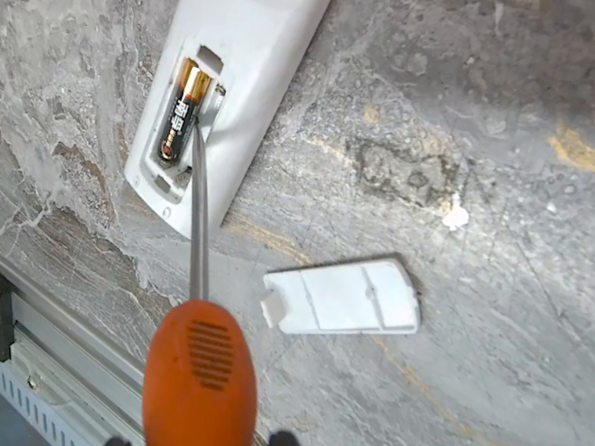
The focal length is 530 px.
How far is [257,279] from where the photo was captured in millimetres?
227

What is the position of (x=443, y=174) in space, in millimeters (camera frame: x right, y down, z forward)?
(43, -15, 173)

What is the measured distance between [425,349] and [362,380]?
1.22 inches

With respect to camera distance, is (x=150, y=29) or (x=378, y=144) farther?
(x=150, y=29)

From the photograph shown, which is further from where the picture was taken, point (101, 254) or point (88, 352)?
point (88, 352)

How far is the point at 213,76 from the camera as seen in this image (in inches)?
7.00

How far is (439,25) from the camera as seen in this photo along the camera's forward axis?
6.23 inches

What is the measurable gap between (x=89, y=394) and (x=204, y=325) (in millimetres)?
267

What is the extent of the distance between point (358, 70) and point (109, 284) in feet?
0.604

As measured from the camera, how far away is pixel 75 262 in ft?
0.973

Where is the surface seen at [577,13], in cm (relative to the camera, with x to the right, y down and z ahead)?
(6.8, -5.0, 14.3)

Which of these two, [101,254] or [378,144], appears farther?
[101,254]

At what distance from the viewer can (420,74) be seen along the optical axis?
0.165m

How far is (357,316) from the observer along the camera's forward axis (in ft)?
0.673

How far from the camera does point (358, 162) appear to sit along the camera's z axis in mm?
185

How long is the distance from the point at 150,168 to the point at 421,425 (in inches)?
5.35

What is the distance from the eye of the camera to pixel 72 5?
0.227 metres
